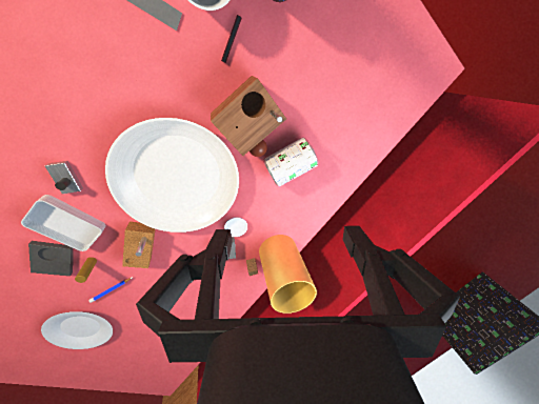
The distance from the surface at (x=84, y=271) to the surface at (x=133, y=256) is 112mm.
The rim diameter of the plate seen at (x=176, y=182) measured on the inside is 266mm.
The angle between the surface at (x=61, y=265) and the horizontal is 0 deg.
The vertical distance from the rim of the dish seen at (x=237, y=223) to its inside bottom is 10mm.
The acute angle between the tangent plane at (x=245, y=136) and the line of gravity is 90 deg.
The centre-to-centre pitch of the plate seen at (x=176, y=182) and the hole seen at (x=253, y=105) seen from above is 235mm.
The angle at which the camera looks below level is 57 deg.
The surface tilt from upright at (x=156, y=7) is 90 deg.
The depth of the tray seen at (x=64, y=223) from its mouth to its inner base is 23mm.
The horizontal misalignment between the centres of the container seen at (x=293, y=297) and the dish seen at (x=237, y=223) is 164mm.
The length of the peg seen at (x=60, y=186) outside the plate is 23mm.
